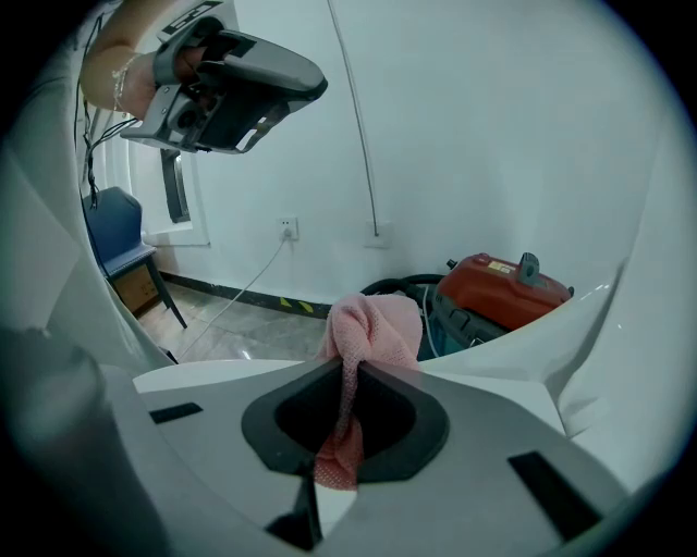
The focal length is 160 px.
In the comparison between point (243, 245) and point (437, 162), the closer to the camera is point (437, 162).
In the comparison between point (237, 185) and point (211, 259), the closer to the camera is point (237, 185).
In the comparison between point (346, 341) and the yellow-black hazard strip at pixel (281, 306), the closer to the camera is point (346, 341).
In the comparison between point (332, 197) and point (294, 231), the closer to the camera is point (332, 197).
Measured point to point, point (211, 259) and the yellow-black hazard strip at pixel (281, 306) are 506 millimeters apart.
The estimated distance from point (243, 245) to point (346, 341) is 794 millimeters.
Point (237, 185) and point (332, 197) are 433 millimeters apart.
